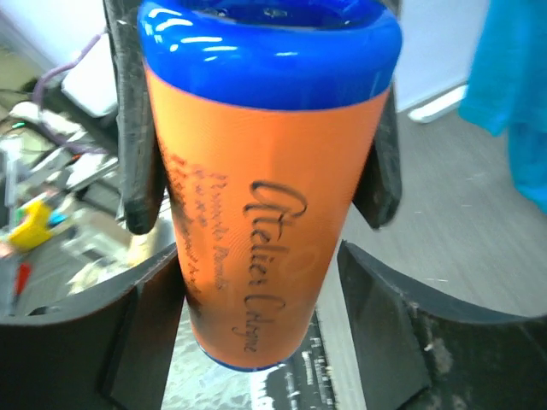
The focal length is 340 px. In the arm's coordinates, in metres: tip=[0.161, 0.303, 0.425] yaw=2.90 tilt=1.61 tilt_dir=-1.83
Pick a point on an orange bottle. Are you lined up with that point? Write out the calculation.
Orange bottle: at (266, 196)
Spot straight below the gripper: below the picture
Error right in the picture ≈ 0.032 m
Error up in the picture ≈ -0.034 m, ignoring height (the point only appears above the landing spot because of the viewpoint)
Picture right, in the arm's axes = (cos(yaw), sin(yaw)) = (cos(2.90), sin(2.90)) = (-0.971, 0.239)
Picture up, in the arm's axes = (-sin(yaw), cos(yaw)) = (-0.239, -0.971)
Move = error right * picture right + error up * picture up = 0.032 * (-0.971, 0.239) + (-0.034) * (-0.239, -0.971) = (-0.023, 0.041) m
New position = tip + move = (0.161, 0.303) + (-0.023, 0.041) = (0.138, 0.344) m
Distance to move = sqrt((-0.023)^2 + 0.041^2) = 0.047 m
Lined up (within 0.02 m)? 0.047 >= 0.02, so no
